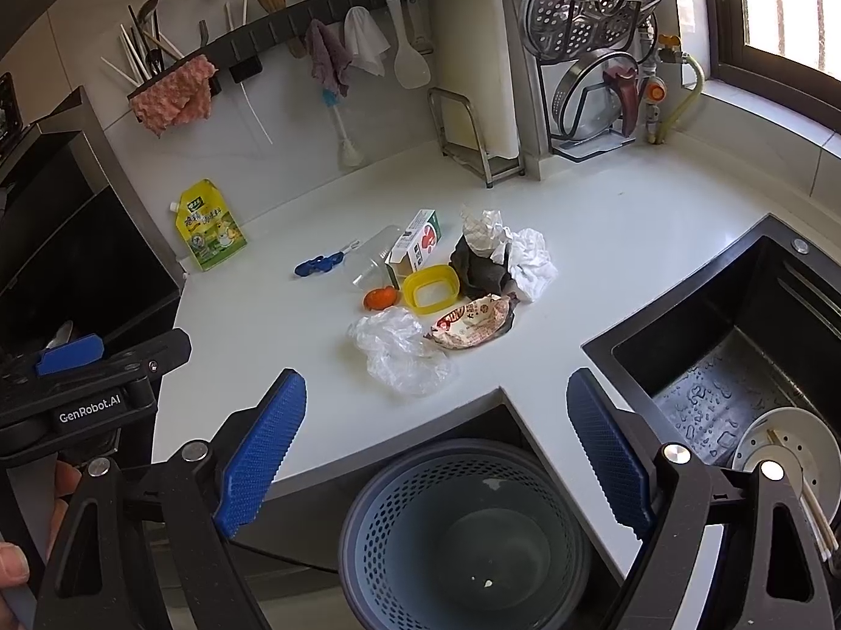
Side to side, the width of the plastic bag @ (405, 361) is about 74 millimeters.
The estimated depth of the plastic bag @ (405, 361) from the camera is 399 millimeters.
